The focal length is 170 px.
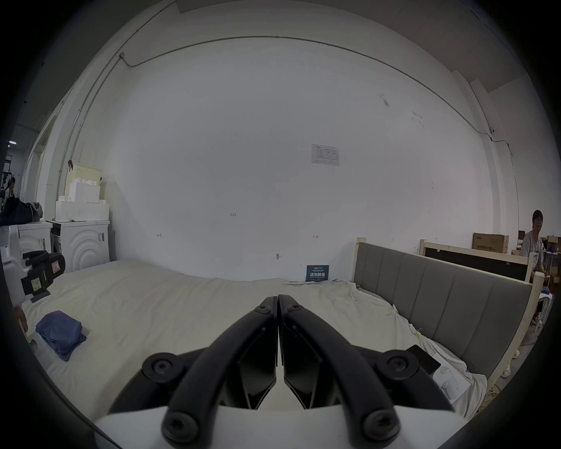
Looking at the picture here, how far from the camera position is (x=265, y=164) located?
1171mm

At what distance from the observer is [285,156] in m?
1.178

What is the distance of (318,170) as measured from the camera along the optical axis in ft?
3.933

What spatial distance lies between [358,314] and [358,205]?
2.806 ft

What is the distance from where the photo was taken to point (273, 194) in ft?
3.877

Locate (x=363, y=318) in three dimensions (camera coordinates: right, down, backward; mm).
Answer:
(371, 419, -612)

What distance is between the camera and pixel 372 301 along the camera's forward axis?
0.738 metres

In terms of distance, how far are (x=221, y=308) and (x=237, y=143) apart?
1122mm

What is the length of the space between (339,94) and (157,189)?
1.844 meters

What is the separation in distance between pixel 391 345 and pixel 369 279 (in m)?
0.538

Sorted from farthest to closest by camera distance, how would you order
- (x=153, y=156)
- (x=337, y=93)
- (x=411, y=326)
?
(x=337, y=93) → (x=153, y=156) → (x=411, y=326)

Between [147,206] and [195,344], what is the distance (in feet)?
4.025

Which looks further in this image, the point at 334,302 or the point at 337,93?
the point at 337,93

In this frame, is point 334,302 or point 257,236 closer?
point 334,302

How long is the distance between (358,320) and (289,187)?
0.950 meters

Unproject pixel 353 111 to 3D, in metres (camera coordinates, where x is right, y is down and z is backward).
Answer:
(0.660, -1.038, -1.200)

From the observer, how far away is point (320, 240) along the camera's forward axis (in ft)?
3.979

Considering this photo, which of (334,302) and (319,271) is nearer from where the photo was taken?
(334,302)

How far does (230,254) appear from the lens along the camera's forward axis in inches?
45.97

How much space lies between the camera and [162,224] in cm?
112.6

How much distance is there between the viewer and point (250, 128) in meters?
1.152

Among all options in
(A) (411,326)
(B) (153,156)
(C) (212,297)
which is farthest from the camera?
(B) (153,156)

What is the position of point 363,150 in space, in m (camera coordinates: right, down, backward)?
(0.698, -0.632, -1.216)
